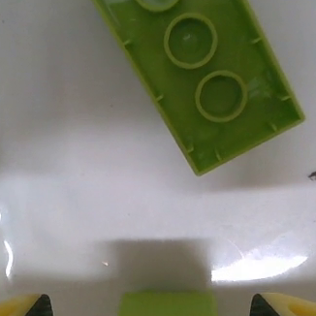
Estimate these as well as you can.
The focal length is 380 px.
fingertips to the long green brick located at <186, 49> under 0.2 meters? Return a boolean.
true
